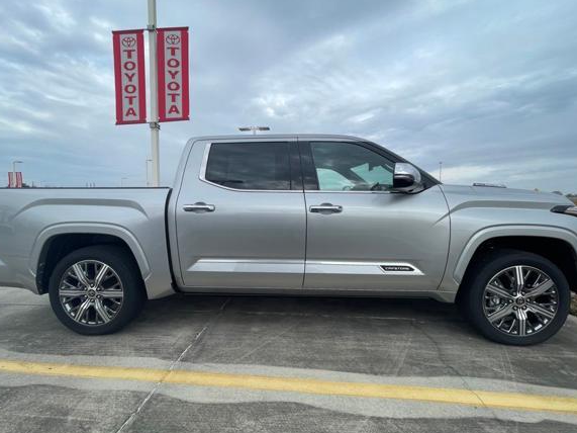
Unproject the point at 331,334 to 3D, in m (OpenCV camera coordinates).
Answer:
(0.42, 1.15, 3.19)

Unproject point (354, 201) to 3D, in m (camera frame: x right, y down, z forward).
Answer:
(0.61, -0.14, 3.07)

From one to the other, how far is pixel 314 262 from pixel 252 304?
1.35 meters

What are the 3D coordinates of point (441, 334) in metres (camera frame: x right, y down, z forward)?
(1.51, 1.17, 3.25)

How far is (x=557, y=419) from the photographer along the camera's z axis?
2.12 metres

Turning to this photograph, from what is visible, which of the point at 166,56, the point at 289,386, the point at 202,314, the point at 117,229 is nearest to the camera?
the point at 289,386

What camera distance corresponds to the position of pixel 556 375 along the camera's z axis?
2.61 m

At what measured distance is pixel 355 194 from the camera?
311 cm

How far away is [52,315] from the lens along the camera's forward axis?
3.79 m

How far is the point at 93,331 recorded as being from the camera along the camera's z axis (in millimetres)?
3156

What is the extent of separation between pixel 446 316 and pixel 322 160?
2.27 m

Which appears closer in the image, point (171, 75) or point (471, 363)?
point (471, 363)

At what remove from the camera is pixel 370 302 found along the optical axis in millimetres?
4071

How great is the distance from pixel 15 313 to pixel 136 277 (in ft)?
6.50

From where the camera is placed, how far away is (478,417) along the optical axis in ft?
6.92

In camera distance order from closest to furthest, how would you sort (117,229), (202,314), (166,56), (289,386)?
(289,386)
(117,229)
(202,314)
(166,56)

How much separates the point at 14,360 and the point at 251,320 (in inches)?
82.7

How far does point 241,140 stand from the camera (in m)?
3.42

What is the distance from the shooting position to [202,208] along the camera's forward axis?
3073 mm

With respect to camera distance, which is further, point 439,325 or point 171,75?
point 171,75

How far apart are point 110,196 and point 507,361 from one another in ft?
12.8

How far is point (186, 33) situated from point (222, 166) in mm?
5067

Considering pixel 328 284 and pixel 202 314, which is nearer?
pixel 328 284
